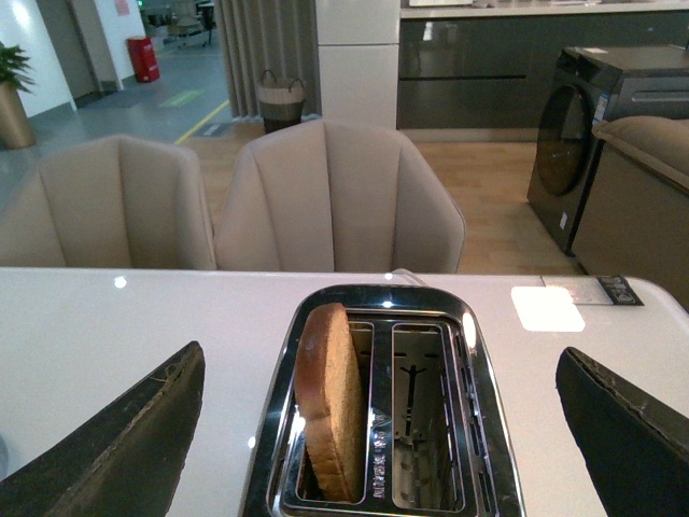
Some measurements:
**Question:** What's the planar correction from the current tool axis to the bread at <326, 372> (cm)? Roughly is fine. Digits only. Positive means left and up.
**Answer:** (2, -11)

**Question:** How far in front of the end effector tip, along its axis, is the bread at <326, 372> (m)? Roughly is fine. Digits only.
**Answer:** 0.11

